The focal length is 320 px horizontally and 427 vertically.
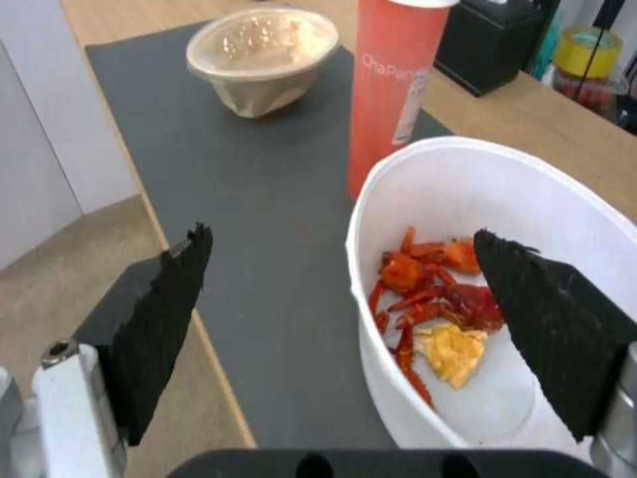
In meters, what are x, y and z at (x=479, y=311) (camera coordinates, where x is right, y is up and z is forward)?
(0.145, -0.050, 0.292)

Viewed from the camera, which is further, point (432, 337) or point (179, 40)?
point (179, 40)

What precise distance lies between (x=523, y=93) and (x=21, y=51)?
1.399m

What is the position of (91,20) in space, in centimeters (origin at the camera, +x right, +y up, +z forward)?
(-40.9, 29.0, 57.2)

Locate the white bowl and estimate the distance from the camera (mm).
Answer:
[504,192], 295 mm

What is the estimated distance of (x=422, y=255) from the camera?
0.325 m

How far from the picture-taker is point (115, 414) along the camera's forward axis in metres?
0.078

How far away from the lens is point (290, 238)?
0.339 m

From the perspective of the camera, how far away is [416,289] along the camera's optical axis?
306 millimetres

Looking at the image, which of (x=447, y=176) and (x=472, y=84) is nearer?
(x=447, y=176)

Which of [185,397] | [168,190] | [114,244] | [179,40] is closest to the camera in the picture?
[168,190]

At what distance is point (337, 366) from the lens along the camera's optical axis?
0.906 feet

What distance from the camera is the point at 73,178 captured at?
1.287m

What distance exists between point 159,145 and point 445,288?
0.353m

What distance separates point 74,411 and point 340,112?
42.6 cm

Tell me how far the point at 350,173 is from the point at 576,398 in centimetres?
28.8

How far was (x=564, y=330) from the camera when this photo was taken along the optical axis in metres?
0.086

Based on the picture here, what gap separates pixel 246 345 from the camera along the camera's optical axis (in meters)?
0.281
